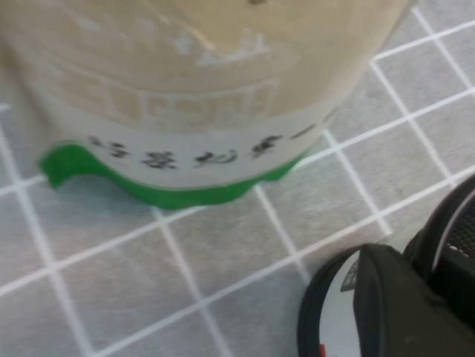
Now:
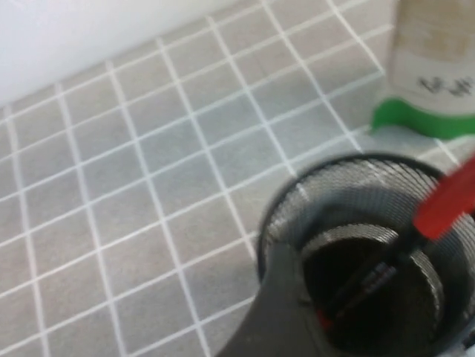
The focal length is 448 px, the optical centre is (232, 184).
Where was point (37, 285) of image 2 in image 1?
out of view
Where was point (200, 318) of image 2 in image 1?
out of view
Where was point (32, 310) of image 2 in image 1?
out of view
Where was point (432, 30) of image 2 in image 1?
[69, 72]
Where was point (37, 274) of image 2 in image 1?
out of view
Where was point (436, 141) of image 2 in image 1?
[150, 209]
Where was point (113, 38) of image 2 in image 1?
out of view
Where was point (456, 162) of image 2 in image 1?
[171, 247]
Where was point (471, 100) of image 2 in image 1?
[182, 174]
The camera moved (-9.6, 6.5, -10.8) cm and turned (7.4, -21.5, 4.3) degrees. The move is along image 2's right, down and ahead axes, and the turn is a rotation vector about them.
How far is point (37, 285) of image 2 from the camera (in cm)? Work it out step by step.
Match in image 1: out of view, so can't triangulate
Estimated depth ≈ 31.5 cm
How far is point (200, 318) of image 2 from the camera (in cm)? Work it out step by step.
Match in image 1: out of view, so can't triangulate
Estimated depth ≈ 27.7 cm
